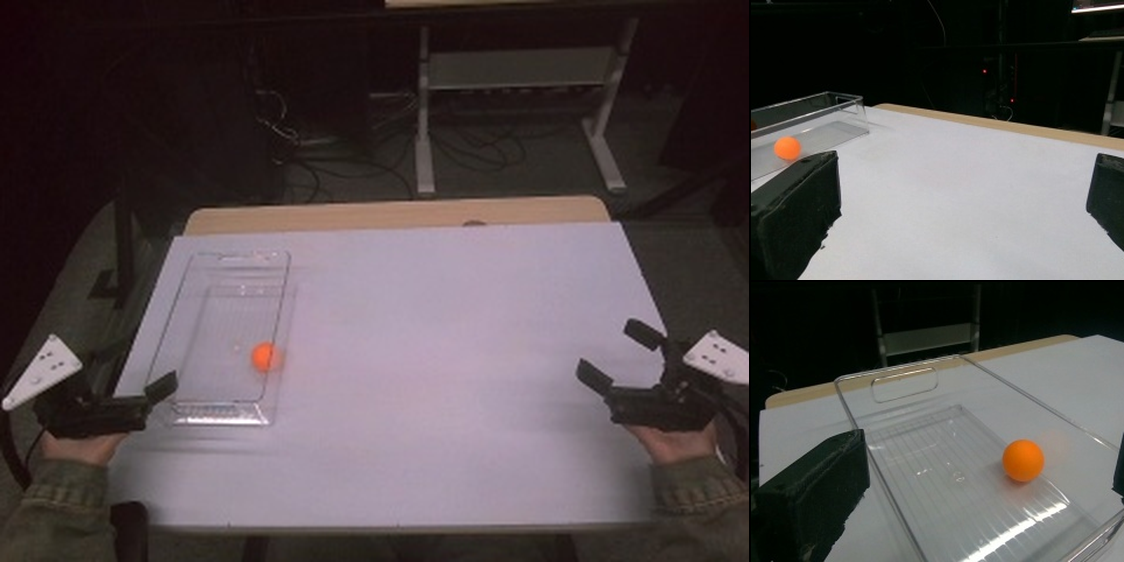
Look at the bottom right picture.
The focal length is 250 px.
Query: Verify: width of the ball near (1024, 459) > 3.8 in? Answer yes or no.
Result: No.
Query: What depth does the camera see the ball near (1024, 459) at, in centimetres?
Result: 23.6
